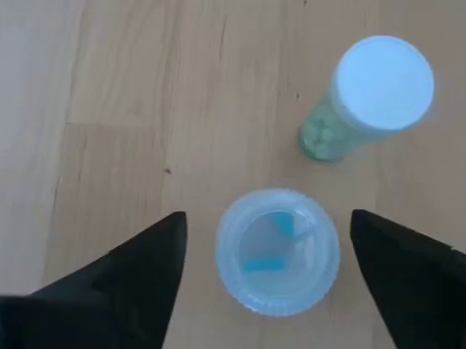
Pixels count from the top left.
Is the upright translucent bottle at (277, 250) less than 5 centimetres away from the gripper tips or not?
yes

